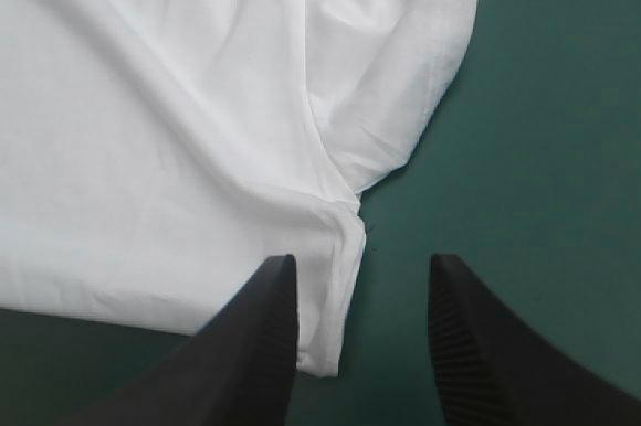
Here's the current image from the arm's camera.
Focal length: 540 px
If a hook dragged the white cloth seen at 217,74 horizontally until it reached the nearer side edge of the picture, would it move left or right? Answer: left
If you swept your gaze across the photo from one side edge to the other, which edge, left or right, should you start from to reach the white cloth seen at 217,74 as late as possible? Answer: right
